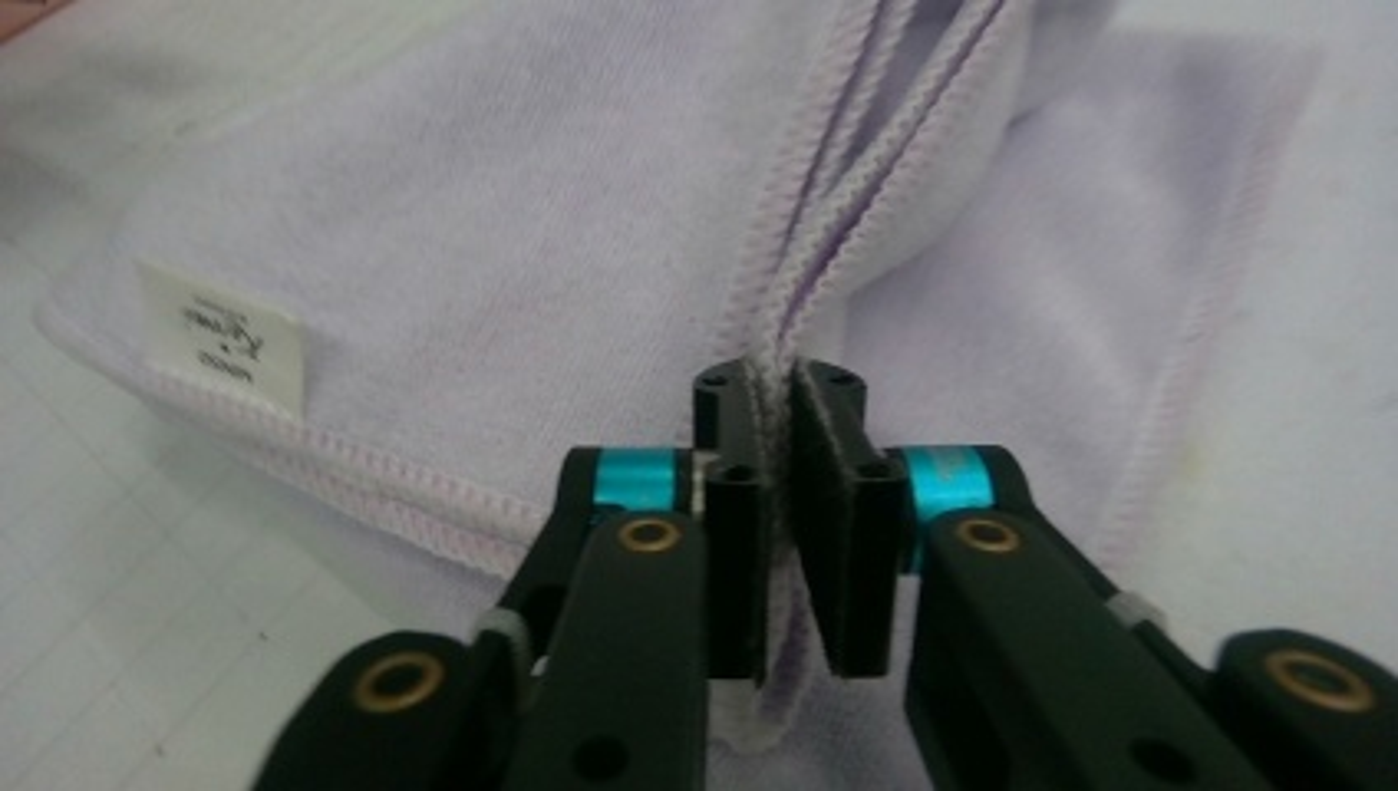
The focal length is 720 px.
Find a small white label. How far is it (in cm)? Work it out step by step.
Pixel: (219, 334)
Edges: (205, 380), (237, 300)
Size in the image = √((237 - 205)² + (380 - 300)²) = 86 px
Actual size ≈ 1.9 cm
Distance from the camera = focal length · actual size / size in the image = 720 · 1.9 / 86 = 15.9 cm
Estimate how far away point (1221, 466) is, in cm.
12.6
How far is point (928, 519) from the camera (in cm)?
7.8
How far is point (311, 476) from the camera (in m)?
0.136
